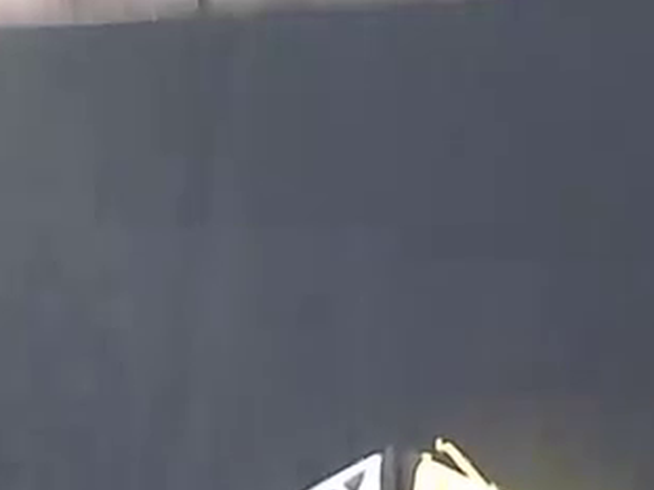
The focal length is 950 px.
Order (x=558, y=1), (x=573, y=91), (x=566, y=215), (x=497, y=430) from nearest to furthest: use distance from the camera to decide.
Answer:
(x=497, y=430) → (x=566, y=215) → (x=573, y=91) → (x=558, y=1)

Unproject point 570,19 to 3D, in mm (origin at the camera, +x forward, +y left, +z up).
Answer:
(414, -105, 97)

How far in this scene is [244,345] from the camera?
1.016ft

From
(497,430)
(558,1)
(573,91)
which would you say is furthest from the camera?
(558,1)

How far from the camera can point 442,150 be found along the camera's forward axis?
365 mm

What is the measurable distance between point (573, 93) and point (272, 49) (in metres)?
0.129

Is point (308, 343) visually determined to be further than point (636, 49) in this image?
No

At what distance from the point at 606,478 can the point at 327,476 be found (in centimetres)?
8.0

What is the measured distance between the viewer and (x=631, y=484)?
260mm

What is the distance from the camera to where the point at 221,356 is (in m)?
0.307

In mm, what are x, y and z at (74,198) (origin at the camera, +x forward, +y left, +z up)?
(366, 91, 16)

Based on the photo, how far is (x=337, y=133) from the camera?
0.377 metres

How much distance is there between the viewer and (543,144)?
36.1cm

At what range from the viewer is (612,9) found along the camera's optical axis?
41.6 cm

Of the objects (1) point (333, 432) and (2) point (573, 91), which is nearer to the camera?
(1) point (333, 432)

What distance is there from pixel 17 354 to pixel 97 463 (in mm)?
53

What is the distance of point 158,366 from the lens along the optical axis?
12.11 inches

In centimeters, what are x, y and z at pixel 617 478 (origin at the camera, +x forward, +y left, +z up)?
(26.1, -8.2, -6.6)

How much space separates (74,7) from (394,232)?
206mm

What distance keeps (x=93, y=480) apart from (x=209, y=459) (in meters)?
0.033

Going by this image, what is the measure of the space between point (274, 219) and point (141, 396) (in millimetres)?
82

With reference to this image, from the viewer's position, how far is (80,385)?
0.306 m

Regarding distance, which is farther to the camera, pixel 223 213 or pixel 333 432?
pixel 223 213
